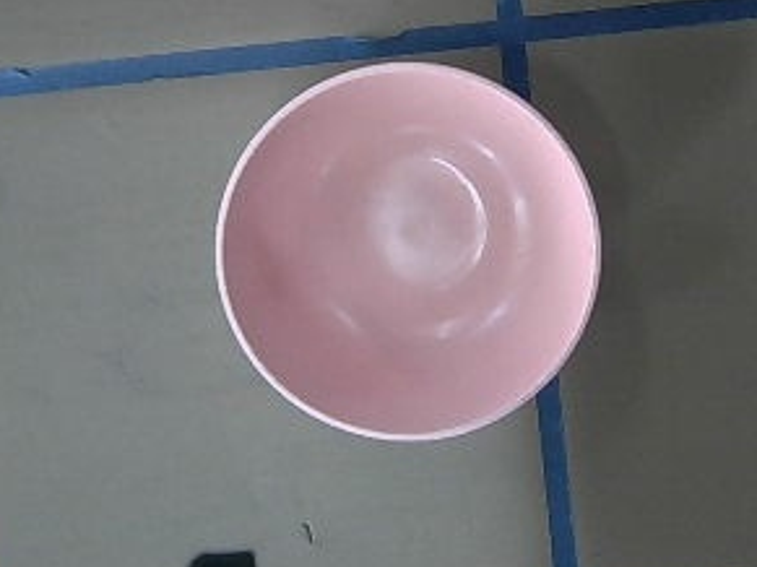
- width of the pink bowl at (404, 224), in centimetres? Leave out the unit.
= 13.3
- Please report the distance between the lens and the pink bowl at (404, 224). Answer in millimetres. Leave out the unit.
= 463
